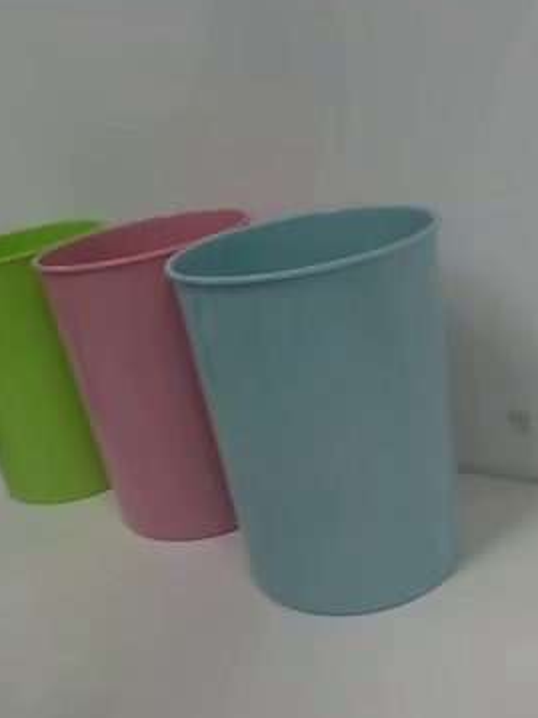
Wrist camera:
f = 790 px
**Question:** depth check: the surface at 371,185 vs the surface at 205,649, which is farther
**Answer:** The surface at 371,185 is further away.

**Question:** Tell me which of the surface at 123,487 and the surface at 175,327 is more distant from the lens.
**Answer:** The more distant is the surface at 123,487.

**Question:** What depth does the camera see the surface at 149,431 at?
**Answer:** It's roughly 56.4 cm from the lens.

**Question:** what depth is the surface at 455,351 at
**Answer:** It's 59.1 cm away.

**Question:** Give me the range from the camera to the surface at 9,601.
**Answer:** It's roughly 57.2 cm from the lens.

